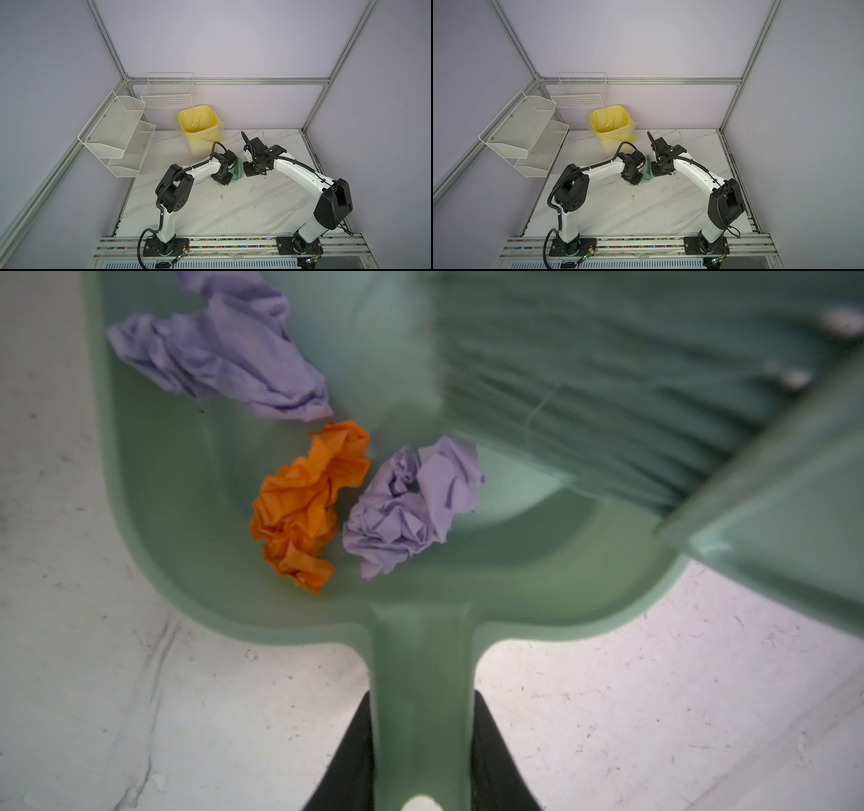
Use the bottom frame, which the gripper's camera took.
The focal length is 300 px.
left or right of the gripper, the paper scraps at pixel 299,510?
Left
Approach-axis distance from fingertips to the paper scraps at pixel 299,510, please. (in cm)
1.7cm
